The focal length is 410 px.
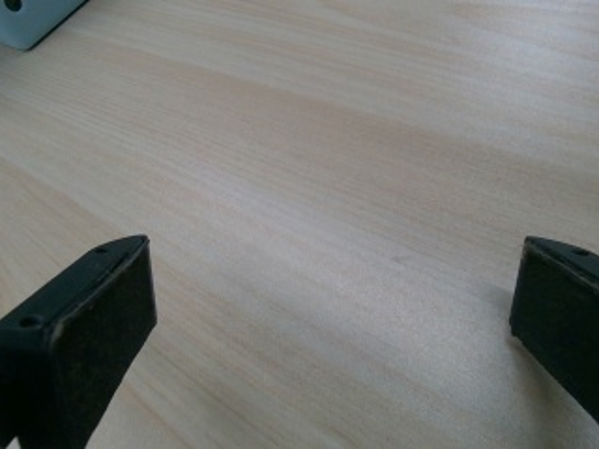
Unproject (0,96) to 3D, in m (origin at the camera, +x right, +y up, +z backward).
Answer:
(-0.159, 0.068, -0.212)

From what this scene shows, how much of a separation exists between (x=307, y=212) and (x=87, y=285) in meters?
0.076

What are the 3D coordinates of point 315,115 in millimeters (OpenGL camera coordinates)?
(6, 41, -154)

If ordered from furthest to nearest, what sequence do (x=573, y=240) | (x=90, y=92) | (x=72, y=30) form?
(x=72, y=30) > (x=90, y=92) > (x=573, y=240)

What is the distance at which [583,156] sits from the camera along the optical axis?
0.122 metres

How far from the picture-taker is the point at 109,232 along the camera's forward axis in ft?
0.482

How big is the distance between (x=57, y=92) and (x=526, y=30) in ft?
0.699

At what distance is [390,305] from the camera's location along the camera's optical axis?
11.2 cm

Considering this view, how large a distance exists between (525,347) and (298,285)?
0.060 metres

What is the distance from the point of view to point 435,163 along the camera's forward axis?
0.432 feet

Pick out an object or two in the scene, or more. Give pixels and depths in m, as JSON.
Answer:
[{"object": "basket", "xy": [10, 19], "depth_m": 0.212}]

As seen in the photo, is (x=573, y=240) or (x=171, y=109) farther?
(x=171, y=109)

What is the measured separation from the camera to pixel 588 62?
0.455 feet

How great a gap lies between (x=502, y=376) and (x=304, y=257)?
0.061 metres

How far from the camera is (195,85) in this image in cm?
17.9

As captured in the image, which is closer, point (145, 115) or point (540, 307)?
point (540, 307)

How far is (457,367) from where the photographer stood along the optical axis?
101 mm

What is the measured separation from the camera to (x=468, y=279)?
0.364ft
